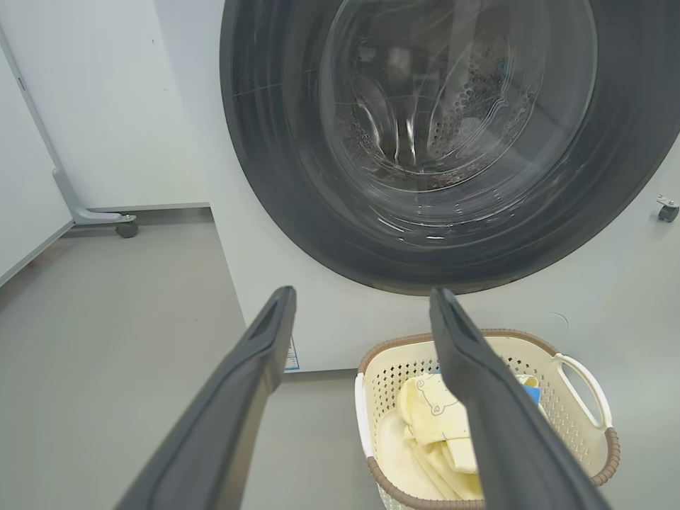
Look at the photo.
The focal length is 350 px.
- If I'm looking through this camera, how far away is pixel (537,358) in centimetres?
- Estimated at 49.0 centimeters.
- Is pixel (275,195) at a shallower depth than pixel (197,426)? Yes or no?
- No
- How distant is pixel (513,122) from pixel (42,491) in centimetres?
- 84.3 centimeters or so.
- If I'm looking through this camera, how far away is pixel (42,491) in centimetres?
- It's about 52.2 centimeters away.
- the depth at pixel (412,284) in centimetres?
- Roughly 45.7 centimeters.
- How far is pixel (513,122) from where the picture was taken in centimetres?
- Somewhere near 42.2 centimeters.
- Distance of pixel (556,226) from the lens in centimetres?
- Its depth is about 40.7 centimeters.
